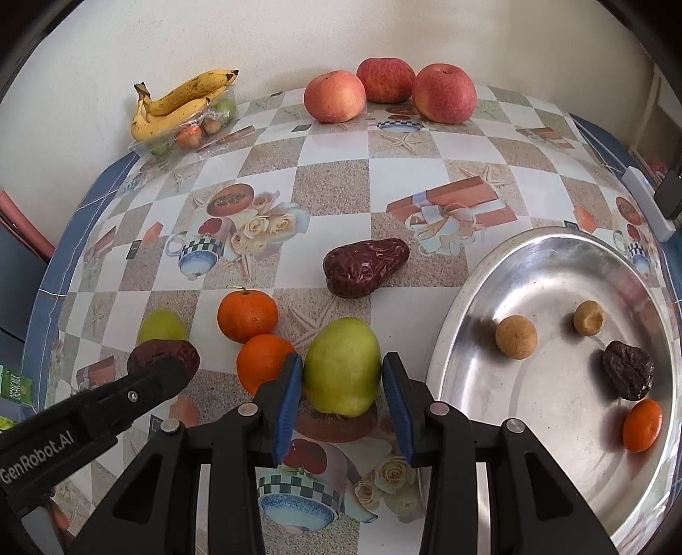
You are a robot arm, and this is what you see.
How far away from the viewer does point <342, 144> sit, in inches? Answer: about 9.1 inches
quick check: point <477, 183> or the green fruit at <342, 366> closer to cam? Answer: the green fruit at <342, 366>
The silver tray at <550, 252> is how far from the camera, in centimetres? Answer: about 13.2 centimetres
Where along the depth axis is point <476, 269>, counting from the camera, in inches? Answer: about 4.9 inches
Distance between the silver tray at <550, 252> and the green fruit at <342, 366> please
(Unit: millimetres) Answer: about 153 millimetres
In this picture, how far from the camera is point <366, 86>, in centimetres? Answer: about 25.6 centimetres
